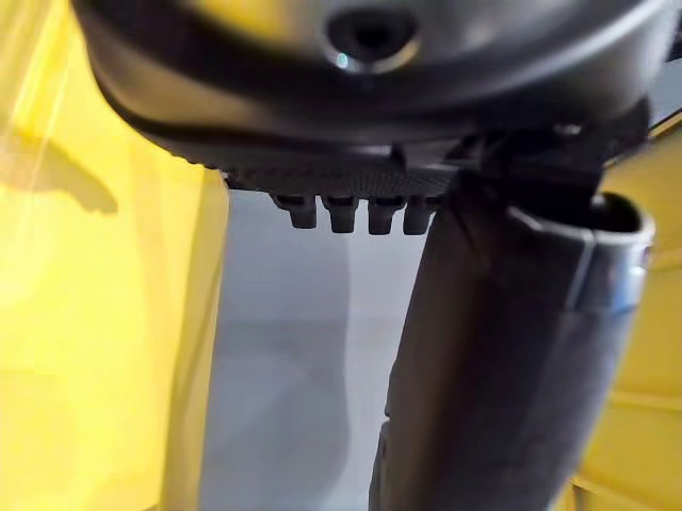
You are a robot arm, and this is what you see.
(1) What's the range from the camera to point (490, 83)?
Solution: 0.04 metres
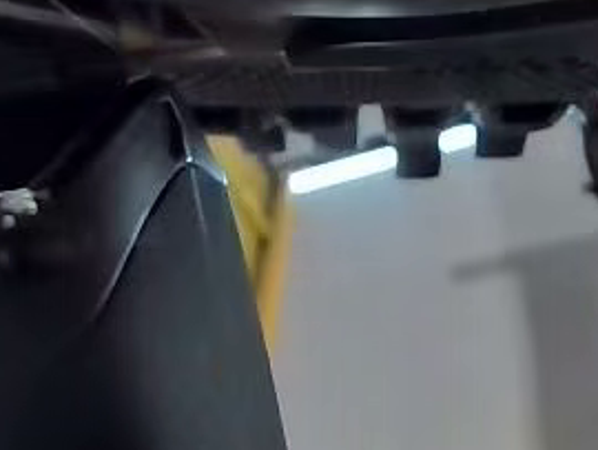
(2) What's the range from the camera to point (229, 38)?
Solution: 0.07 metres
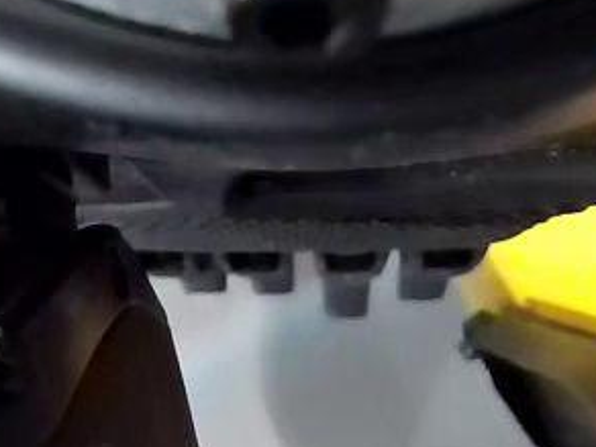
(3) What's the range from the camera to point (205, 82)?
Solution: 0.06 metres
